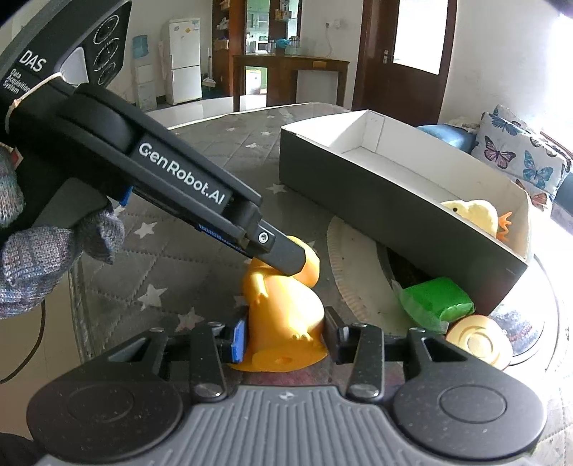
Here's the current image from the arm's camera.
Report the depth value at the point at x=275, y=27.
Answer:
2428 millimeters from the camera.
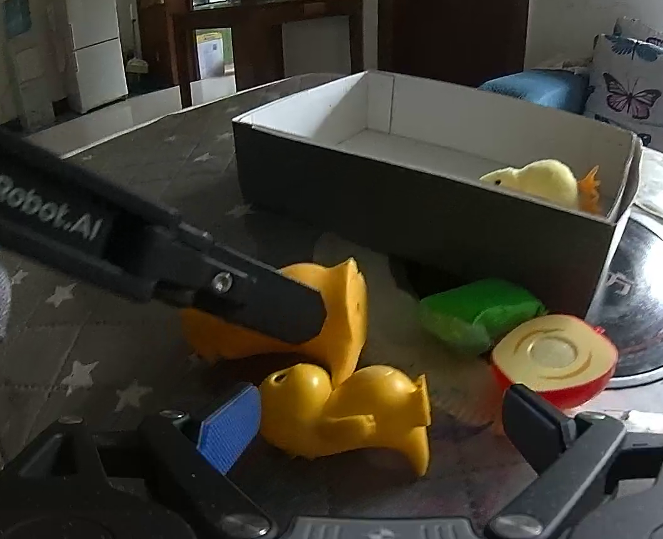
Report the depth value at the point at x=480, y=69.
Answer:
2099 millimeters from the camera.
